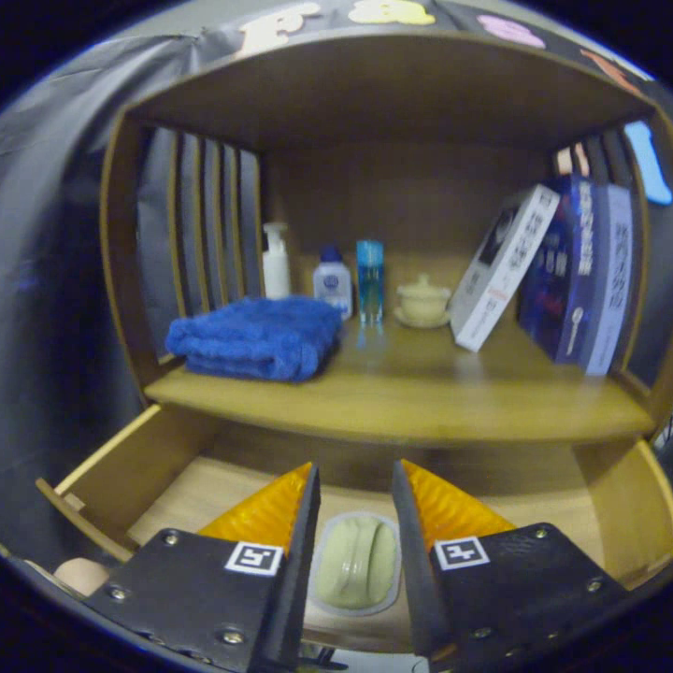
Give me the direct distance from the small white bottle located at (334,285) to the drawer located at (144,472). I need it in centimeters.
approx 39.7 cm
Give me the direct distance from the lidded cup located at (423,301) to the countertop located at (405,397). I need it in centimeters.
approx 19.4 cm
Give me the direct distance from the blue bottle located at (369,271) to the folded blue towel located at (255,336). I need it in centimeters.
approx 21.9 cm
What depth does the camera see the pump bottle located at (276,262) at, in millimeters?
It's roughly 458 mm from the lens.
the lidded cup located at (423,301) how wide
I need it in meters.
Looks like 0.076 m.
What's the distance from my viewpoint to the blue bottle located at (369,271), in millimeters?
Roughly 427 mm.
